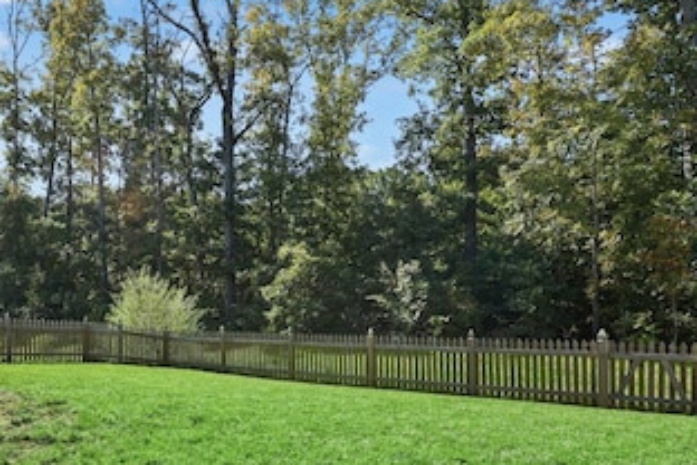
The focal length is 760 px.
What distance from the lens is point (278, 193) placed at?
91.5 ft

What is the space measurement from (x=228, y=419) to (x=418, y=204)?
59.8 ft

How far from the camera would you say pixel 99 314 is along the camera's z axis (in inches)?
1063

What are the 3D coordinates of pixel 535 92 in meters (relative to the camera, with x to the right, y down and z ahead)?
(4.34, -3.30, 19.79)

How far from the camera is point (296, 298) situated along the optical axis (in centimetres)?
2197

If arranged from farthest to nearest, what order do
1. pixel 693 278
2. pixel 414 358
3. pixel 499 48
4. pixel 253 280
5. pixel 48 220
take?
pixel 48 220, pixel 253 280, pixel 499 48, pixel 693 278, pixel 414 358

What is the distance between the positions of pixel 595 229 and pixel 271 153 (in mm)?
13450

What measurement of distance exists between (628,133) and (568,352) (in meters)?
8.58

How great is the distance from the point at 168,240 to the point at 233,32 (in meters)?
7.97

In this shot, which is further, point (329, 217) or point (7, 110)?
point (7, 110)

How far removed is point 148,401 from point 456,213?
1741 centimetres

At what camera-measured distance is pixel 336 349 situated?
13672 mm

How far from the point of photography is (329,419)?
23.1 feet

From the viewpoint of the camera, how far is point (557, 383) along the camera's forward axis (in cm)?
1121

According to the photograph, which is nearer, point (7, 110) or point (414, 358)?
point (414, 358)

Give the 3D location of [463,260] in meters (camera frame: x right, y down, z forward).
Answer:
(3.19, 0.85, 22.79)

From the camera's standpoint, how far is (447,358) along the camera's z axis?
481 inches

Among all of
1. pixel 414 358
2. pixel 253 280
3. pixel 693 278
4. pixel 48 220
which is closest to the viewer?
pixel 414 358

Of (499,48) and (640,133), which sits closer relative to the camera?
(640,133)

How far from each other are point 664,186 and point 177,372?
38.4 feet

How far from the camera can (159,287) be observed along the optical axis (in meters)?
19.0

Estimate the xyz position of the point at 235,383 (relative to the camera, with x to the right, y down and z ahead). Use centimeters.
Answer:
(-171, 228, 1123)

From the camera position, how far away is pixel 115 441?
5400mm
